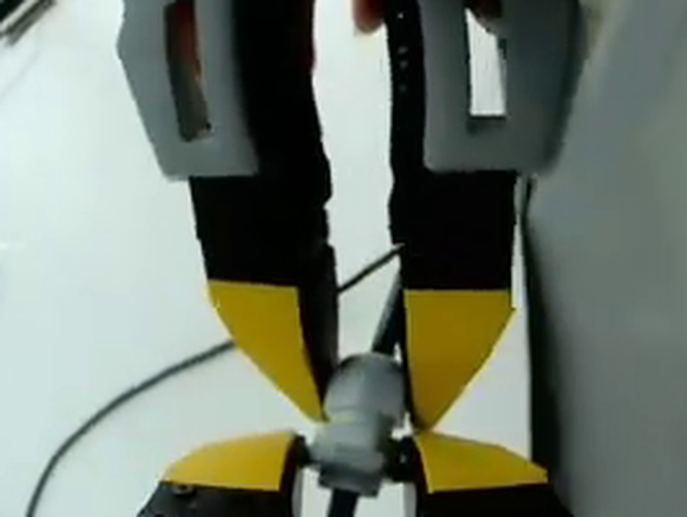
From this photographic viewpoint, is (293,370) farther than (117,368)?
No

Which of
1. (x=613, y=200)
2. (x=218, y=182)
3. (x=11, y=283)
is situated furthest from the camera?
(x=11, y=283)

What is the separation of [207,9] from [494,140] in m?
0.052

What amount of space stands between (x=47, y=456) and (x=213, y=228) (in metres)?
0.426

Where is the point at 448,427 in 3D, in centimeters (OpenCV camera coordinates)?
(6.1, 10.1, 30.9)

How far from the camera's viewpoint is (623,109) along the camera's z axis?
229mm

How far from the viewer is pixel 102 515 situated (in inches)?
14.23

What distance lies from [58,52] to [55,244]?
0.518 m

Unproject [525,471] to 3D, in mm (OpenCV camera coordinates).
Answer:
(32, 39, 89)

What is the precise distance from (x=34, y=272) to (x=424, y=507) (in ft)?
1.916

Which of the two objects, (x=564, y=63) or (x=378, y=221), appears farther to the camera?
(x=378, y=221)

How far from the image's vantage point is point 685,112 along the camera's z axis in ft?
0.626

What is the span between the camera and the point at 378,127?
1.477 feet

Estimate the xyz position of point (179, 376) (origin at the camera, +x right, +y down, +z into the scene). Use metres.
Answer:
(-0.126, 0.093, 0.402)

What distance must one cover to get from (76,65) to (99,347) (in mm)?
568

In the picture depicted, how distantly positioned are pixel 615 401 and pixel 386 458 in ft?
0.695

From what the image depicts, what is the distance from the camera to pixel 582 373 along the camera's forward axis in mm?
291

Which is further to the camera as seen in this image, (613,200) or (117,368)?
(117,368)

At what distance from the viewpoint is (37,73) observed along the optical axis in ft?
2.809

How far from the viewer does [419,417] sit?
0.393 ft

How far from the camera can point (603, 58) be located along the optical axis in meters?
0.229

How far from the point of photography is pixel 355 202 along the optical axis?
421 millimetres

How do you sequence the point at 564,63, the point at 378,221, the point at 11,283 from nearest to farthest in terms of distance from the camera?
the point at 564,63 → the point at 378,221 → the point at 11,283
